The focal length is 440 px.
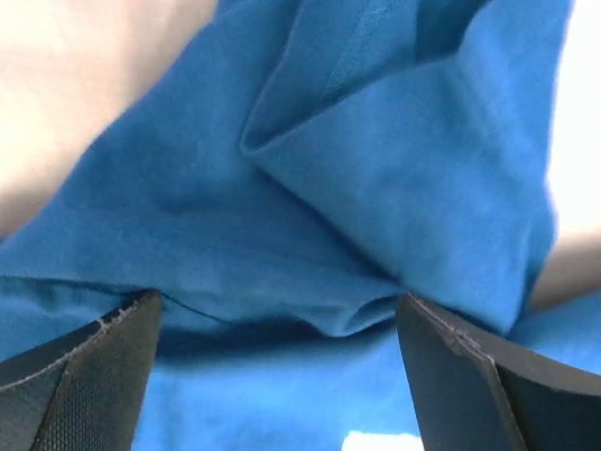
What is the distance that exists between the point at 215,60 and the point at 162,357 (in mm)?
101

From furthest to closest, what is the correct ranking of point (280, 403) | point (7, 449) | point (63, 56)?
point (280, 403), point (63, 56), point (7, 449)

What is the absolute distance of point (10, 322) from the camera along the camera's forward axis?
139mm

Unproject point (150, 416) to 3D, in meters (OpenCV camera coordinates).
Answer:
(-0.058, 0.074, 0.166)

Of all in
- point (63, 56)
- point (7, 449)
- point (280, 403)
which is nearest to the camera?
point (7, 449)

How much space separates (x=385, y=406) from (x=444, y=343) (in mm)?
82

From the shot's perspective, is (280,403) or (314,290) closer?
(314,290)

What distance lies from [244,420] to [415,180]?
0.373ft

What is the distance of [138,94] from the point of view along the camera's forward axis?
0.410 ft

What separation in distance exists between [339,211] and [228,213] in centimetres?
3.5

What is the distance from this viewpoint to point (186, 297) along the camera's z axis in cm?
14.3

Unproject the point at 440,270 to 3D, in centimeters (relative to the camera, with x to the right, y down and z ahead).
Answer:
(4.4, 1.4, 13.9)

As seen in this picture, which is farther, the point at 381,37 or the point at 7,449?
the point at 381,37

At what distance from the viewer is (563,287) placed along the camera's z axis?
0.182 meters

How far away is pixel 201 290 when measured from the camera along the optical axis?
0.136 m

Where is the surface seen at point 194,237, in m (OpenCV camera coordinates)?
(-0.032, 0.004, 0.133)

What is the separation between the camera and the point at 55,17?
114 millimetres

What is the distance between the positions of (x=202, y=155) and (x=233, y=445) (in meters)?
0.121

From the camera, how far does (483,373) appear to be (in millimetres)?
86

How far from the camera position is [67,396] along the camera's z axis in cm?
8.2

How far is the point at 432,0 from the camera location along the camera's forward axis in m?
0.129

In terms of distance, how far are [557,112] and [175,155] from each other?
0.125 metres
